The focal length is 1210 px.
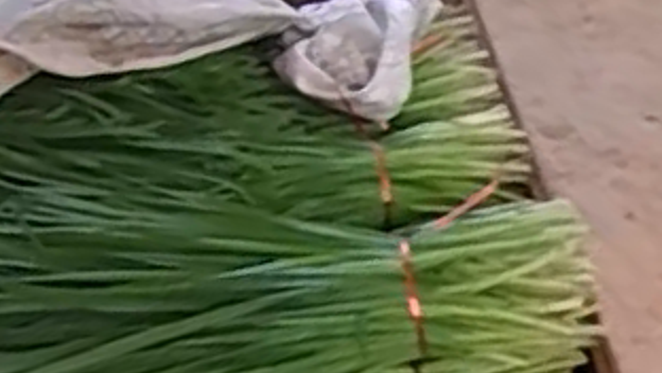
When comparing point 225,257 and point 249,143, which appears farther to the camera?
point 249,143

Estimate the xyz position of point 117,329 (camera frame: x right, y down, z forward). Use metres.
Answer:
(-0.134, 0.090, 0.758)

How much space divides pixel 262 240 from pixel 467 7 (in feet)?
1.445

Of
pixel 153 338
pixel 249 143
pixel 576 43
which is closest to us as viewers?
pixel 153 338

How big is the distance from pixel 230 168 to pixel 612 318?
0.306 meters

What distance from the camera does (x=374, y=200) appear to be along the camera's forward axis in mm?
943

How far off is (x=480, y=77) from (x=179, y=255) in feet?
1.190

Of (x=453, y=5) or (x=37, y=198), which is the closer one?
(x=37, y=198)

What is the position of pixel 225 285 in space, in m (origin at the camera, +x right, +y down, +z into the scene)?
(-0.067, 0.063, 0.774)

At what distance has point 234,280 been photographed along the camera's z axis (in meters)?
0.777

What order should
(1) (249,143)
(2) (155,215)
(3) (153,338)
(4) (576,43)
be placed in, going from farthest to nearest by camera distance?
(4) (576,43) → (1) (249,143) → (2) (155,215) → (3) (153,338)

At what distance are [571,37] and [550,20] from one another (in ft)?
0.115

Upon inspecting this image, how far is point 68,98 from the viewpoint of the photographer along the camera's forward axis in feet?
3.121

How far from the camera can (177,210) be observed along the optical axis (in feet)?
2.835

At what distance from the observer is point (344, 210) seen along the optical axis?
0.930 metres

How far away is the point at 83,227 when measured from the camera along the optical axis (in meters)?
0.834

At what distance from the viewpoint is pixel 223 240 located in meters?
0.817

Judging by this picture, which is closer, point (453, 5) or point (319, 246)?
point (319, 246)

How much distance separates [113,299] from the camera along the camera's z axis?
2.538 feet

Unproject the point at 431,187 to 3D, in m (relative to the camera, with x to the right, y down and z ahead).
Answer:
(0.078, 0.001, 0.951)

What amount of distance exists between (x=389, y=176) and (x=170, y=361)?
271 mm

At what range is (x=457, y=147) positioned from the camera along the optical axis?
96.3 centimetres

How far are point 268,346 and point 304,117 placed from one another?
27.2 centimetres
